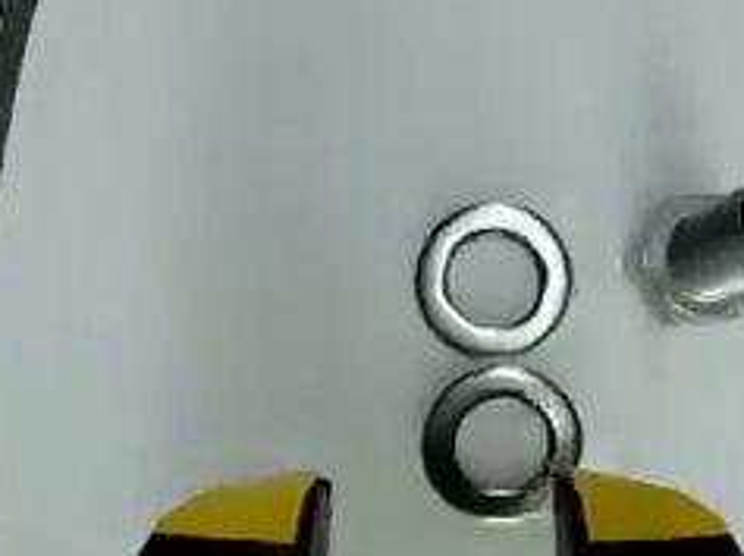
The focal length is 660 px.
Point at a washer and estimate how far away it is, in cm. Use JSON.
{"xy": [522, 227], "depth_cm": 15.9}
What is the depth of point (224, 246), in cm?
16.2
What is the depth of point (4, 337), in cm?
15.7
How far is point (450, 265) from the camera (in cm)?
15.9
